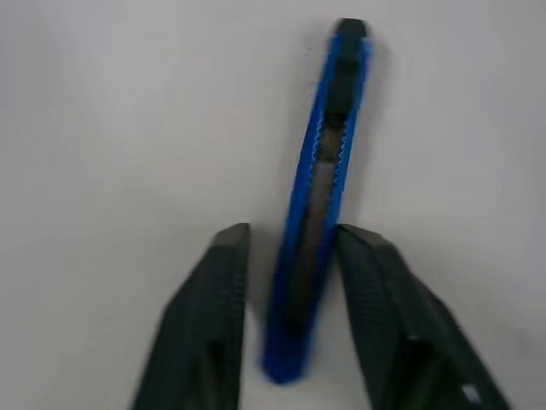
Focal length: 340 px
How far into the scene is pixel (x=293, y=113), counting from the camera?
Answer: 10.3cm.
Less than 20cm between the lens and pixel (x=339, y=12)?
Answer: Yes.
How far away does pixel (x=241, y=127) sit from the point where this was shot?
Answer: 10.5cm.
Could you estimate how far pixel (x=348, y=59) is from the camera?
Answer: 10.0cm.
Does pixel (x=281, y=45) fall at a range of less than 20cm from the camera?
Answer: Yes.
Where along the depth axis is pixel (x=229, y=240), counting from the camera?
Answer: 9.0cm.
